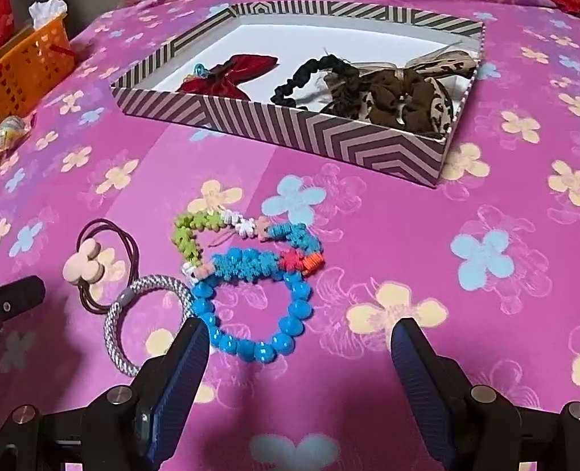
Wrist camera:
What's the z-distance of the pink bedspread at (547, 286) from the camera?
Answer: It's 14.7 cm away.
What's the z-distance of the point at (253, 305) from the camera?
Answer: It's 17.6 cm away.
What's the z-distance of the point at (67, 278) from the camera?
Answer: It's 20.5 cm away.
